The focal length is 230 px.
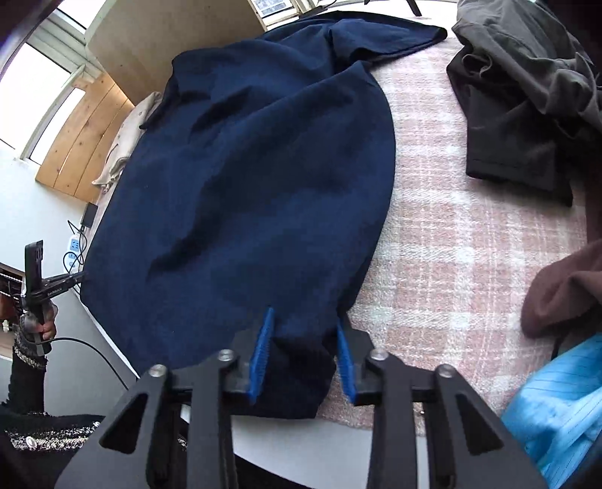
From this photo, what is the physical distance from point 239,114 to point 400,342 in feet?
0.822

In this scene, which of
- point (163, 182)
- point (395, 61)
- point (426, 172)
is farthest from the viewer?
point (163, 182)

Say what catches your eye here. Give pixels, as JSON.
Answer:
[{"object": "brown garment", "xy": [561, 290]}]

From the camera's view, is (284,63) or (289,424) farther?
(284,63)

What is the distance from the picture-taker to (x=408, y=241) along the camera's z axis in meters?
0.127

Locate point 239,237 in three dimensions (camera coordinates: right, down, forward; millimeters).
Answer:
(-45, -9, 163)

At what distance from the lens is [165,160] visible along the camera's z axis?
0.787 feet

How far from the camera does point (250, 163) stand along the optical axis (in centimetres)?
16.6

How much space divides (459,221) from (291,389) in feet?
0.452

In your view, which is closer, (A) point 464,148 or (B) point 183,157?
(A) point 464,148

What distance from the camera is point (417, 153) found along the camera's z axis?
13.9 centimetres

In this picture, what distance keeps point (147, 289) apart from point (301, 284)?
0.549 feet

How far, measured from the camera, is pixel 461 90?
0.412 ft

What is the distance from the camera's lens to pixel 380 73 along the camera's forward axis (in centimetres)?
17.6

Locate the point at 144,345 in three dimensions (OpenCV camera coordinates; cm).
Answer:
(-15.8, 9.6, 18.0)

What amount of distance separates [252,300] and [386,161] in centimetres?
12.7

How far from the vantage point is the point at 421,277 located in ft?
0.386

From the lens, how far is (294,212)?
15.2 centimetres
